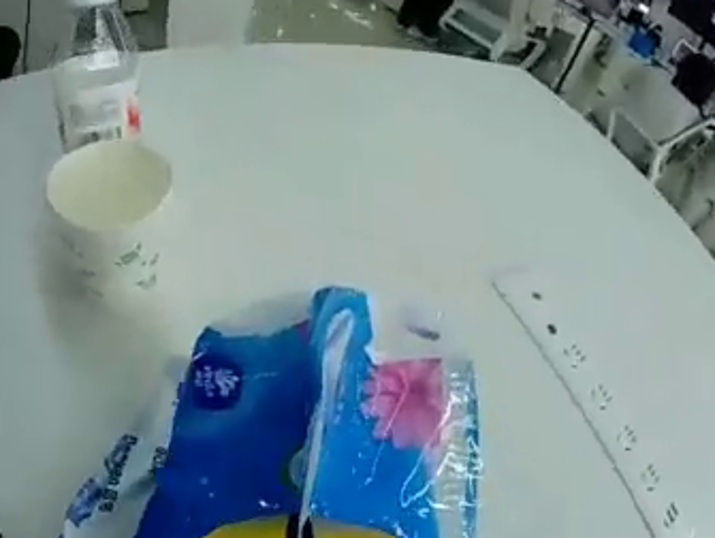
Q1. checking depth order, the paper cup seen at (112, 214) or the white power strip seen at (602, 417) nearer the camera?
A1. The paper cup is closest.

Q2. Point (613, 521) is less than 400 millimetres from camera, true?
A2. yep

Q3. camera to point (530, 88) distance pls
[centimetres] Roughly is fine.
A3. Roughly 81 centimetres.

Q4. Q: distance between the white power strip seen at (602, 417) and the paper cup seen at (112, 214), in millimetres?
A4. It comes to 366 millimetres.

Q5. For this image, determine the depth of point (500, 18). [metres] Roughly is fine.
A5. Point (500, 18) sits about 2.33 metres away.

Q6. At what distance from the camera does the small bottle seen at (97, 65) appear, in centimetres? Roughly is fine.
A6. 20 centimetres, roughly.

